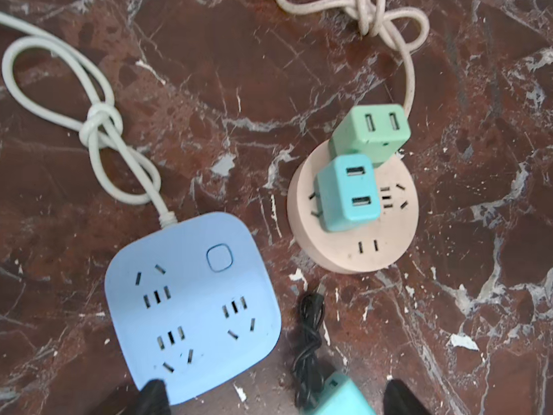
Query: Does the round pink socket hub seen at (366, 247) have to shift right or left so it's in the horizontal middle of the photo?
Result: left
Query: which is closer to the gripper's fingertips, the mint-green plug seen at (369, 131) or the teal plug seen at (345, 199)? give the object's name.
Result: teal plug
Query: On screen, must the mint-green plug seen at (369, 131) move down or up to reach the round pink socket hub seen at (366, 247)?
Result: down
